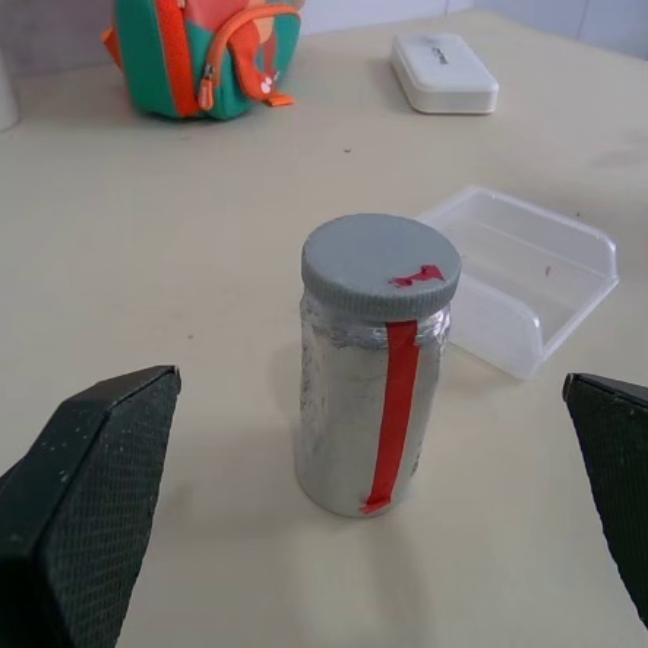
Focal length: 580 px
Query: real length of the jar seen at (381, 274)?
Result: 4.3 in
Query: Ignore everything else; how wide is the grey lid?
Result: 1.9 in
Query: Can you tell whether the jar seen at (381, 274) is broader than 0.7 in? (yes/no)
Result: Yes
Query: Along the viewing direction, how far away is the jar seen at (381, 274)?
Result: 6.7 in
